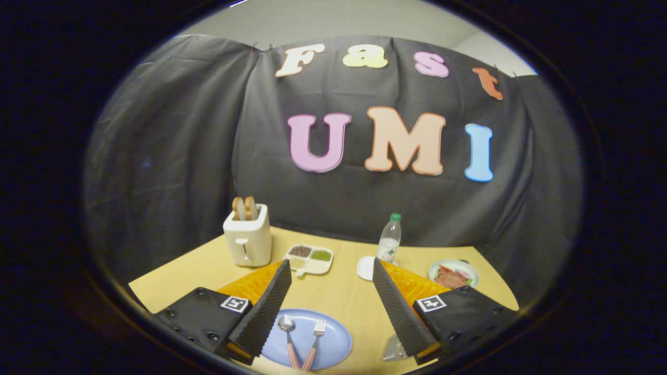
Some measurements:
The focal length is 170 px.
Which one is closer up, the toaster near (248, 237) or the divided snack dish near (309, 259)? Answer: When the toaster near (248, 237) and the divided snack dish near (309, 259) are compared by distance to the camera, the closer is the toaster.
Which one is closer up, the point at (338, 209) or the wooden table near (344, 291)? Answer: When the point at (338, 209) and the wooden table near (344, 291) are compared by distance to the camera, the closer is the wooden table near (344, 291).
Which one is closer up, the point at (282, 313) or the point at (354, 292)? Answer: When the point at (282, 313) and the point at (354, 292) are compared by distance to the camera, the closer is the point at (282, 313).
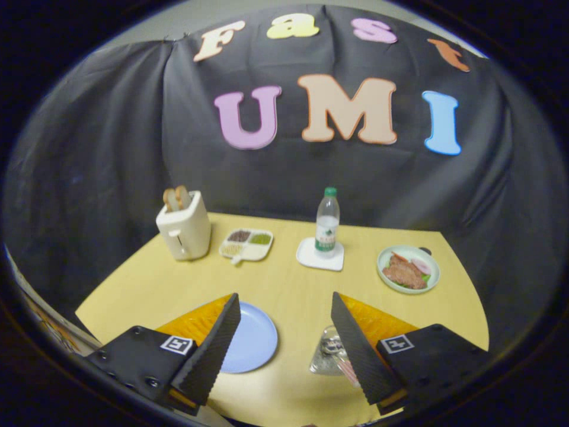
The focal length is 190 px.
Which one is closer up, the toaster near (184, 228) or the blue plate near (251, 341)? Answer: When the toaster near (184, 228) and the blue plate near (251, 341) are compared by distance to the camera, the closer is the blue plate.
Which one is closer up, the point at (394, 125) or the point at (395, 225)? Answer: When the point at (394, 125) and the point at (395, 225) are compared by distance to the camera, the closer is the point at (394, 125).
Which one is closer up, the point at (425, 149) or the point at (144, 169)? Answer: When the point at (425, 149) and the point at (144, 169) are compared by distance to the camera, the closer is the point at (425, 149).
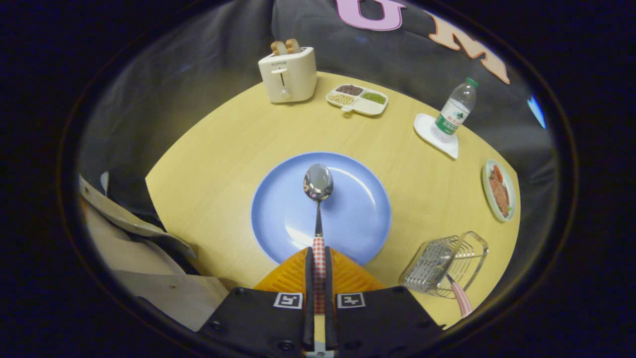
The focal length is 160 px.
Which one is closer up, the satin plastic toaster near (287, 74) or the spoon near (318, 189)? Answer: When the satin plastic toaster near (287, 74) and the spoon near (318, 189) are compared by distance to the camera, the closer is the spoon.
Which one is closer up, the point at (305, 287) or the plate near (278, 209)? Answer: When the point at (305, 287) and the plate near (278, 209) are compared by distance to the camera, the closer is the point at (305, 287).
Which one is closer up, the point at (421, 188) or the point at (218, 123)? Answer: When the point at (421, 188) and the point at (218, 123) are compared by distance to the camera, the closer is the point at (421, 188).
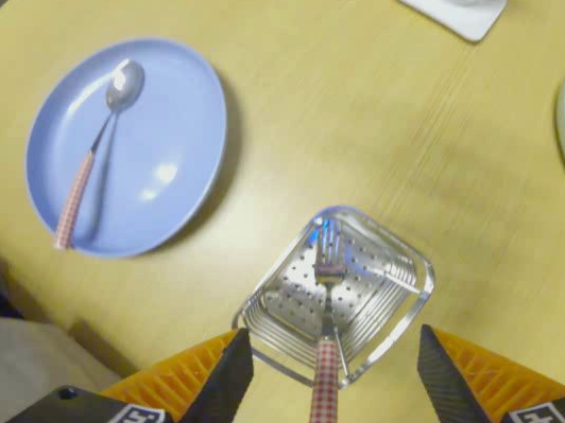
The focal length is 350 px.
Which one is closer up, the spoon near (79, 188) or the point at (187, 20)? Answer: When the spoon near (79, 188) and the point at (187, 20) are compared by distance to the camera, the closer is the spoon near (79, 188).
